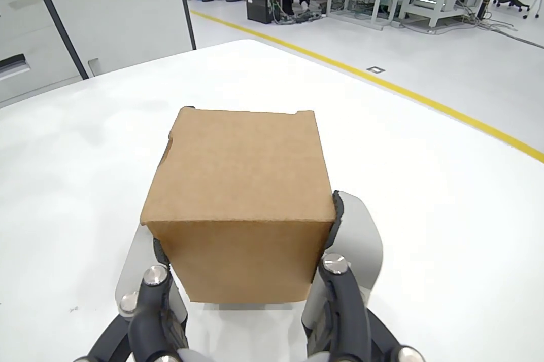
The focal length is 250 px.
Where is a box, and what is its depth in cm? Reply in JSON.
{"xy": [238, 208], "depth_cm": 9.7}
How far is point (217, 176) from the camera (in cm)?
10.7
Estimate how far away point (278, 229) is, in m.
0.096
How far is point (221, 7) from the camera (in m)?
3.746
